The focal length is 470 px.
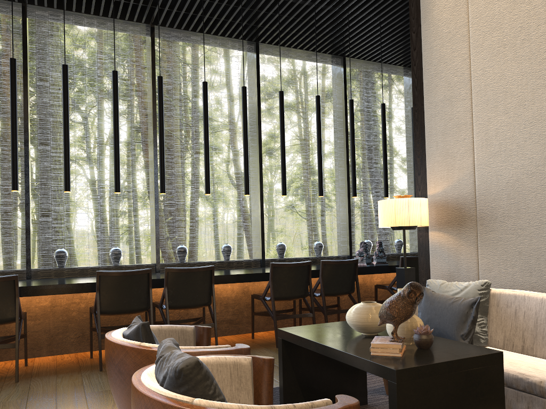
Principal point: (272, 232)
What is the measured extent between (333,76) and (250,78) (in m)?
1.61

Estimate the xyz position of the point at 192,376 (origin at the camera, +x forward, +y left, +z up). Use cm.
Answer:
(131, 22, -40)

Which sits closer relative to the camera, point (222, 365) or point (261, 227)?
point (222, 365)

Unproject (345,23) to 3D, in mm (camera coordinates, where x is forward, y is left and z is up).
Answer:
(6305, -965, 2798)

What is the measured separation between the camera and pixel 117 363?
207cm

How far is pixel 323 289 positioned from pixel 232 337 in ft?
3.75

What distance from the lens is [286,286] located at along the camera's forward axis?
15.6 ft

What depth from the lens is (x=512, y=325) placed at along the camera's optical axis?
108 inches

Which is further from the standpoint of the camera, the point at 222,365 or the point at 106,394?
the point at 106,394

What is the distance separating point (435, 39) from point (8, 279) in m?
3.82

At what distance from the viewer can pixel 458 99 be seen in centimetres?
348

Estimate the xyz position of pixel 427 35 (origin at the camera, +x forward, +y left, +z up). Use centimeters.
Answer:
(376, -123, 157)

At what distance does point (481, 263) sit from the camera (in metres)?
3.32

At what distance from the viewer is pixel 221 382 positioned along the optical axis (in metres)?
1.83

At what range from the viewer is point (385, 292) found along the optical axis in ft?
20.3

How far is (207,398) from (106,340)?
1021 millimetres

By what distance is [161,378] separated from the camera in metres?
1.42

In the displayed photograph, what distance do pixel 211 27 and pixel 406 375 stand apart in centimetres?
590

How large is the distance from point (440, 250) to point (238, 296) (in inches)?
95.9

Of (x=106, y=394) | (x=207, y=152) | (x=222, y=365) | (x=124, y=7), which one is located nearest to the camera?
(x=222, y=365)

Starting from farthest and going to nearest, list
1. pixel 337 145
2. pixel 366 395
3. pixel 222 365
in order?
pixel 337 145, pixel 366 395, pixel 222 365

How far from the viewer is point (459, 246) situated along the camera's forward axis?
349 centimetres

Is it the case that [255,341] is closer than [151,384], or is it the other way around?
[151,384]
